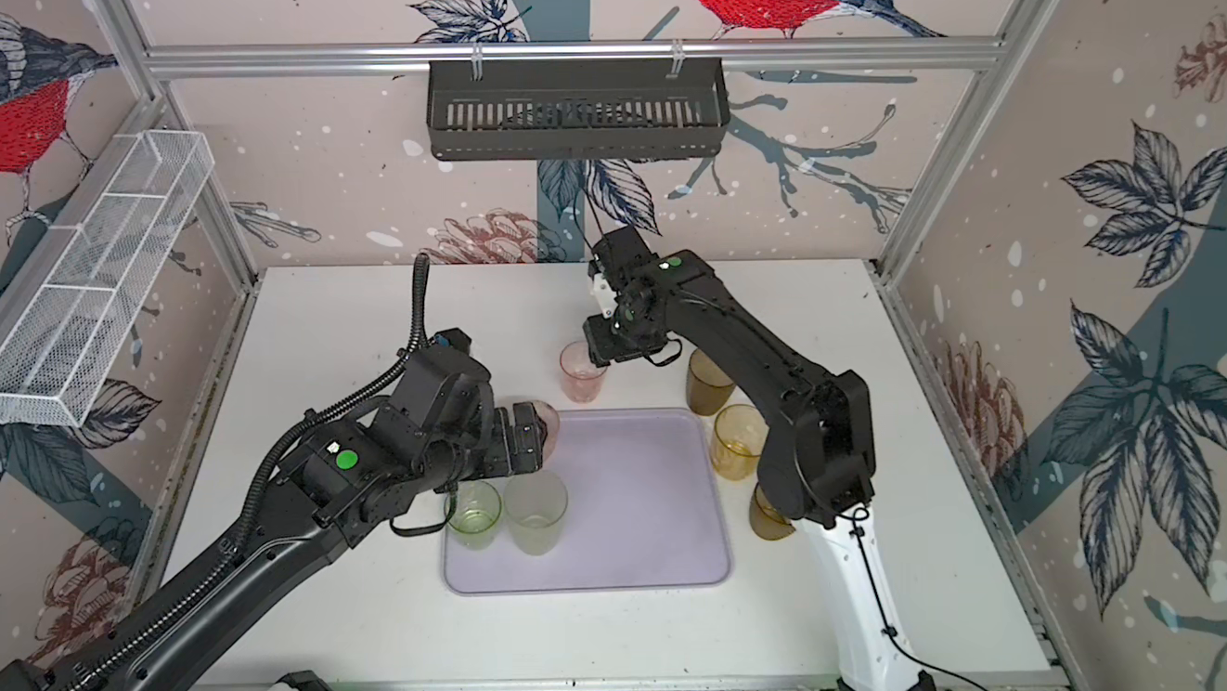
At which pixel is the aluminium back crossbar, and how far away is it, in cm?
(974, 55), 92.6 cm
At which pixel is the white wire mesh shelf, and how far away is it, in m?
(47, 371), 0.704 m
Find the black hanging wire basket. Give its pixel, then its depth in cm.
(510, 110), 107.5 cm
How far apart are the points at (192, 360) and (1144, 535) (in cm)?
132.9
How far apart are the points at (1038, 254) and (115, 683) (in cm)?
109.0
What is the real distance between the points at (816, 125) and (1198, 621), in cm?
75.4
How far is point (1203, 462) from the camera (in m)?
0.670
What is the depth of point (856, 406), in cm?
60.8
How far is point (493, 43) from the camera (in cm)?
96.0
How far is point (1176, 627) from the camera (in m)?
0.706
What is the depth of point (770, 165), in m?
1.117
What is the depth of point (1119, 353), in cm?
76.4
